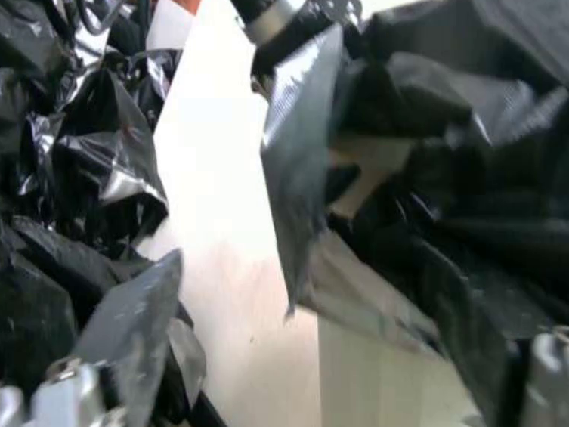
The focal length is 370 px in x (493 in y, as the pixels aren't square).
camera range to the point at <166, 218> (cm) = 70.9
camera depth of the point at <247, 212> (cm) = 62.2
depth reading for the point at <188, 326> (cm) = 60.6
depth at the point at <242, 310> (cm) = 61.3
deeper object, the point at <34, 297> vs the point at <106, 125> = point at <106, 125>
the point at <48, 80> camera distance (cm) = 58.8
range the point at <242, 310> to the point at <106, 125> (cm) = 34.4
